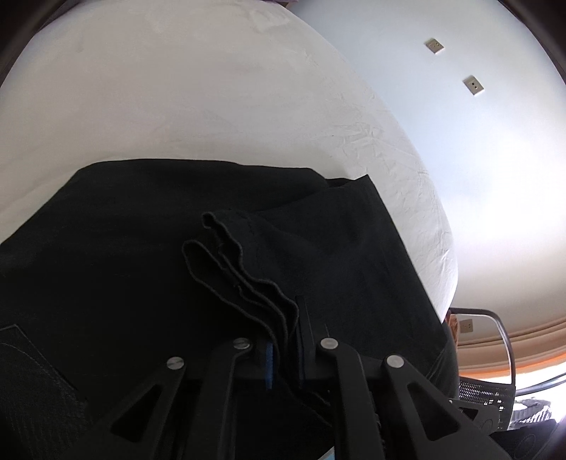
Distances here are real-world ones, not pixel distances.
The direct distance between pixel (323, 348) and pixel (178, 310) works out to 7.6 centimetres.
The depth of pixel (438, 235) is 30.4 centimetres.
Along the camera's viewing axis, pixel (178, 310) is 10.2 centimetres out.
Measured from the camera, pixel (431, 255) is 27.7 centimetres away.
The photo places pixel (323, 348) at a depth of 7.4 centimetres.
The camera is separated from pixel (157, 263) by 10.7 centimetres.
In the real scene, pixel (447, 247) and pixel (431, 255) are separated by 6.9 centimetres, point to point.
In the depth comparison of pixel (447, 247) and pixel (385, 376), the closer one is pixel (385, 376).
